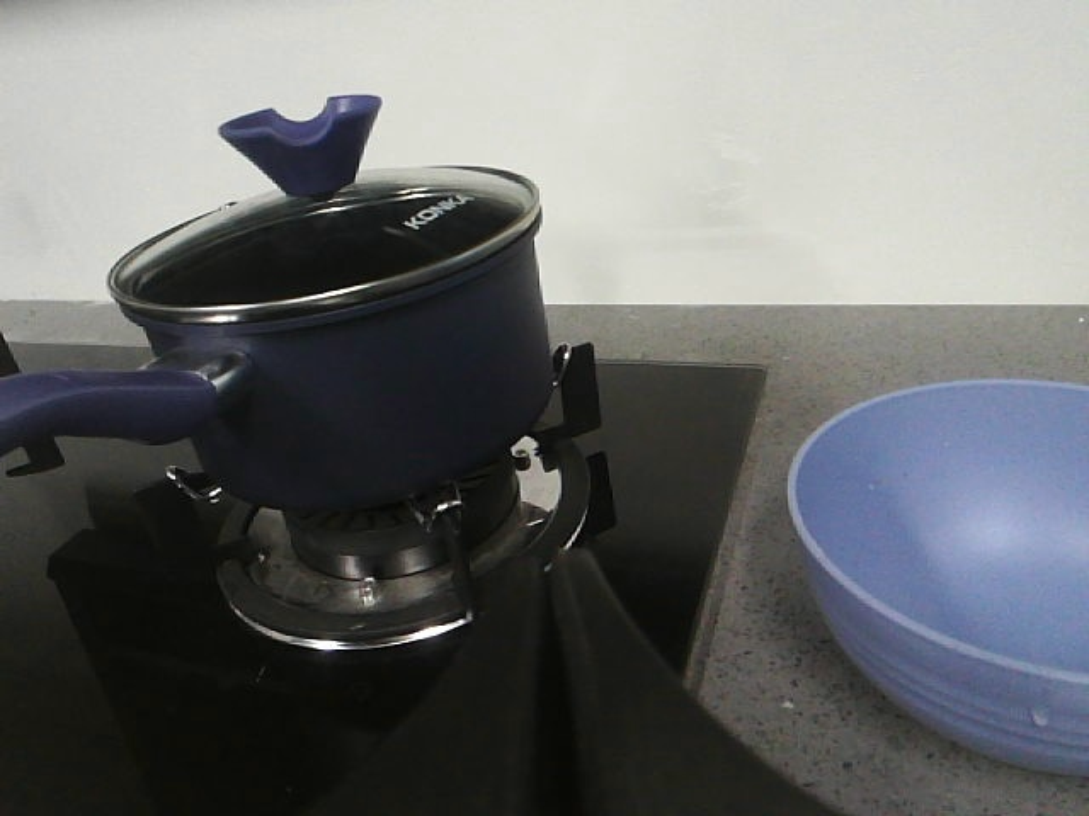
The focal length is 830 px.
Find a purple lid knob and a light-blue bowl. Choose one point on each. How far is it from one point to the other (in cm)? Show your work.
Purple lid knob: at (312, 157), depth ≈ 30.8 cm
Light-blue bowl: at (940, 497), depth ≈ 32.2 cm
Offset across the image ≈ 26.9 cm
Depth offset = 32.2 - 30.8 = 1.4 cm
Straight-line distance = sqrt(offset across the image^2 + depth offset^2) = sqrt(26.9^2 + 1.4^2) = 26.9 cm
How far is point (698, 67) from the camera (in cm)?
53.1
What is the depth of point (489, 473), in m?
0.365
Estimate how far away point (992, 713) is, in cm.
21.5
